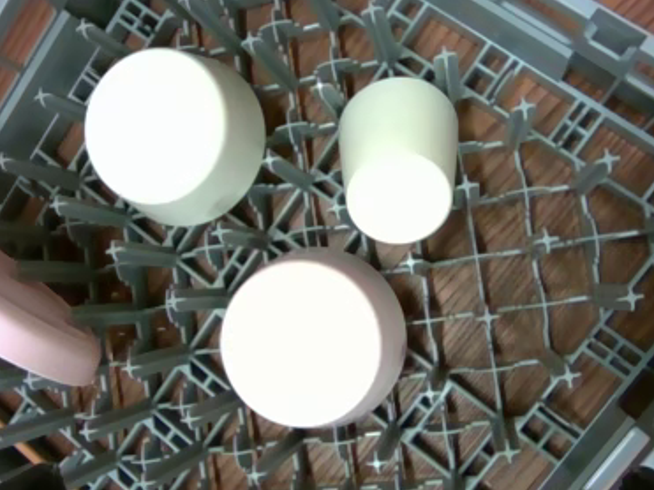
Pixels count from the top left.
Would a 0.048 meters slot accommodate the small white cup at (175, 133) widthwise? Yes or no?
No
